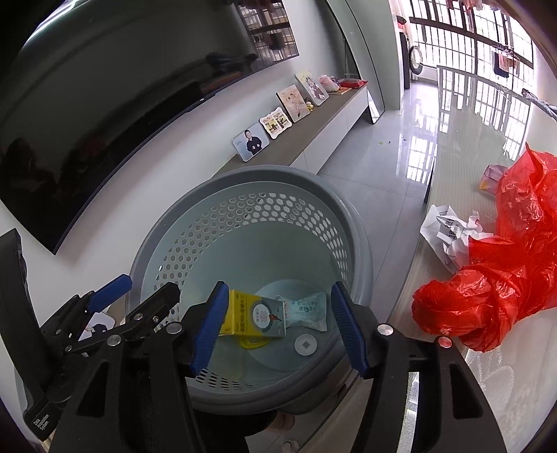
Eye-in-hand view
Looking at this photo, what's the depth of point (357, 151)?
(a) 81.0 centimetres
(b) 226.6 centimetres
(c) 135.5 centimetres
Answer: (c) 135.5 centimetres
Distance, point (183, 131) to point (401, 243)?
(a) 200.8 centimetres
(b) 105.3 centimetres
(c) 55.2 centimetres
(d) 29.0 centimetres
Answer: (b) 105.3 centimetres
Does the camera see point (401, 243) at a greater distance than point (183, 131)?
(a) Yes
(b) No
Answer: (a) Yes
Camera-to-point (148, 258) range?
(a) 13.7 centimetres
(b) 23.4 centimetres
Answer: (b) 23.4 centimetres
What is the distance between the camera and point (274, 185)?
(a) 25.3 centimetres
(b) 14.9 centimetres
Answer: (a) 25.3 centimetres
